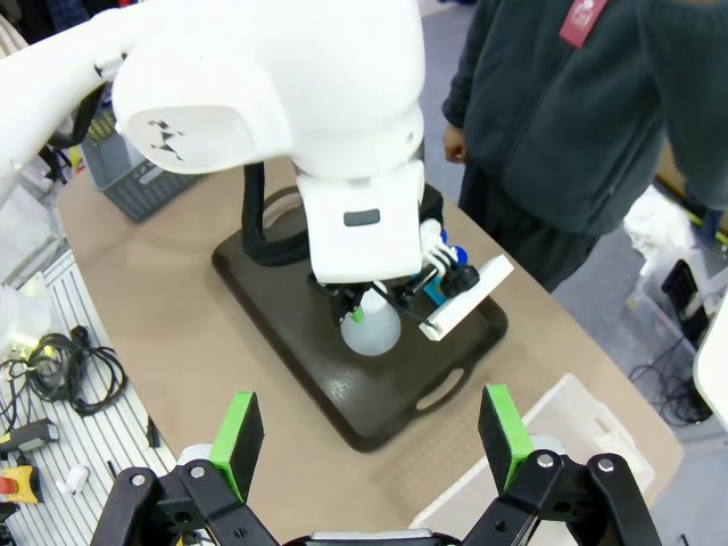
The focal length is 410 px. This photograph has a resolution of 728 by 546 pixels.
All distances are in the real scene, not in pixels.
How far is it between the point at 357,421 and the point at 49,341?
68.2cm

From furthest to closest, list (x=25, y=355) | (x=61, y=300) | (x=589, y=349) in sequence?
(x=61, y=300)
(x=25, y=355)
(x=589, y=349)

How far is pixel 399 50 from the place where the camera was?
0.544 ft

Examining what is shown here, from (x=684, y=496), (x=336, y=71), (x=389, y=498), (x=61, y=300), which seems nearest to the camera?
(x=336, y=71)

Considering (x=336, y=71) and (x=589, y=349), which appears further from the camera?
(x=589, y=349)

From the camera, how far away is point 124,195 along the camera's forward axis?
1.991 feet

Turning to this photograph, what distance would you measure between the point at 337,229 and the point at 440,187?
5.327 ft

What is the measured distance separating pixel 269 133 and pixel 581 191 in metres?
0.513

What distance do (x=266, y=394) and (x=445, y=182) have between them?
1441mm

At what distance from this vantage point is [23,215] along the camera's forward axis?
1.429 m

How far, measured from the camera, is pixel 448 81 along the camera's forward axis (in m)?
2.070

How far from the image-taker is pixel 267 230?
2.183ft

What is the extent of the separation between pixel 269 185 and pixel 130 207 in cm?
25.4

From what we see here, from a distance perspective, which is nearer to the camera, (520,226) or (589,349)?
(589,349)

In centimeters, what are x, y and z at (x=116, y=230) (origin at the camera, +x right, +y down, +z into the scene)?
(-46.7, -9.3, 68.1)

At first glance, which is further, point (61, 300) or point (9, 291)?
point (61, 300)

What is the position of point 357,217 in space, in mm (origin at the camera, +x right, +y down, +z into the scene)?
(-4, -35, 231)

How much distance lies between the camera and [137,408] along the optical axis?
0.681m

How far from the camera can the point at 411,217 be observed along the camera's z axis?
0.235 m

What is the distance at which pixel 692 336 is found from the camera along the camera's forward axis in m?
1.258

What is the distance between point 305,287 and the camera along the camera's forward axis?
24.49 inches

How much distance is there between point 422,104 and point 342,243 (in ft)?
6.493

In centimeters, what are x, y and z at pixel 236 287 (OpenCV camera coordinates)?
(-19.7, 1.1, 61.4)
